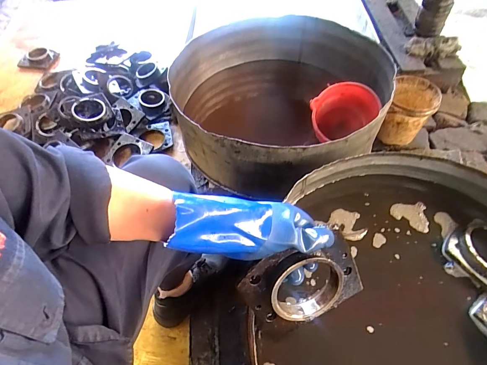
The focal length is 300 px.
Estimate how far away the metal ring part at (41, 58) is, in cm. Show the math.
Edge pixels: (22, 57), (57, 60)
Physical size: about 17.7 cm
Size in the image = sqrt((57 - 22)^2 + (60 - 57)^2) = 35 px
Depth = focal length * physical size / size in the image = 300 * 17.7 / 35 = 151.7 cm
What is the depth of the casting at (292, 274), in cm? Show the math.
Edge pixels: (243, 300), (350, 248)
Physical size: about 16.2 cm
Size in the image = sqrt((350 - 243)^2 + (300 - 248)^2) = 119 px
Depth = focal length * physical size / size in the image = 300 * 16.2 / 119 = 40.8 cm
